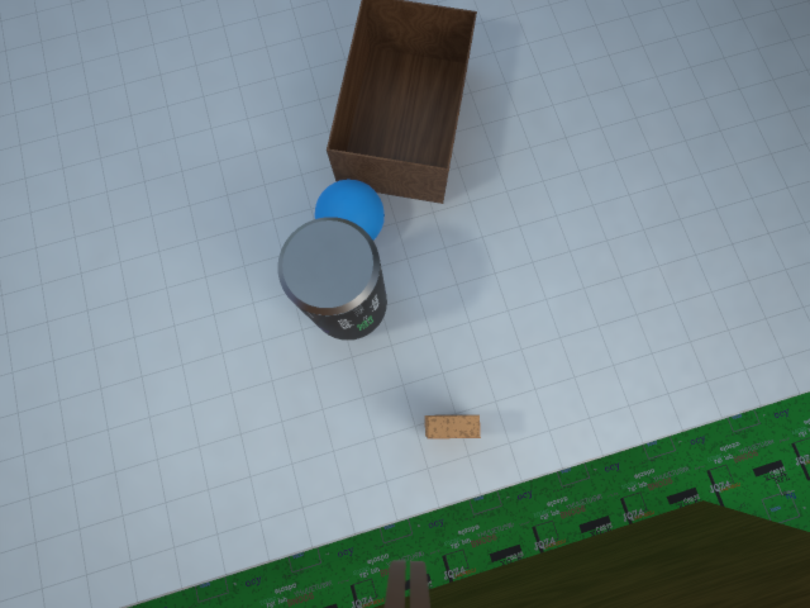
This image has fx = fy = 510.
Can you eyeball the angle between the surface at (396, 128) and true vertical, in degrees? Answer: 90
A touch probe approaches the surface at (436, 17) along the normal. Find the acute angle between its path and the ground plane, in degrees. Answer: 0
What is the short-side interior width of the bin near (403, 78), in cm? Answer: 9.5
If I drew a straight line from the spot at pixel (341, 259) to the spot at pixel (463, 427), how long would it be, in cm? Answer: 15.0
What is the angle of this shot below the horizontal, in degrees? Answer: 78
